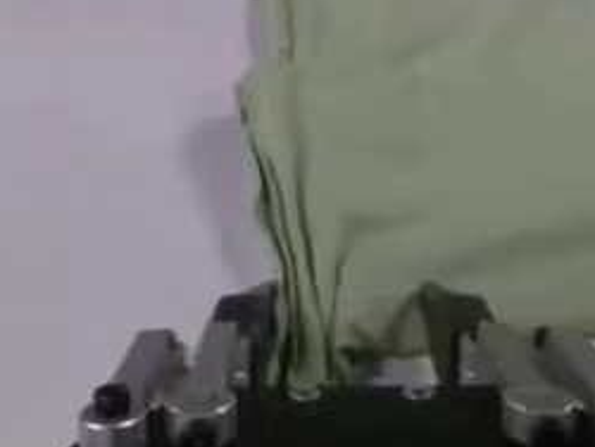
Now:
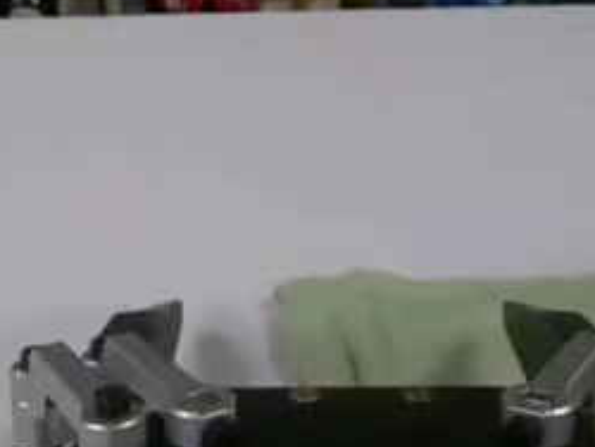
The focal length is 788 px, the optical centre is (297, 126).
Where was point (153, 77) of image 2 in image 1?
out of view
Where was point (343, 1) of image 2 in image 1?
out of view
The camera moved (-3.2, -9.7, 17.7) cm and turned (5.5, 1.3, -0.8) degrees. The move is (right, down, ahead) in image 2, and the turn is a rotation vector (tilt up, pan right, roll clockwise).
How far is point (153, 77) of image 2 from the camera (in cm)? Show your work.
Same point in image 1: out of view, so can't triangulate
Estimated depth ≈ 35.8 cm
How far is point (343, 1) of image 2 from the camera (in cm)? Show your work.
Same point in image 1: out of view, so can't triangulate
Estimated depth ≈ 121.3 cm
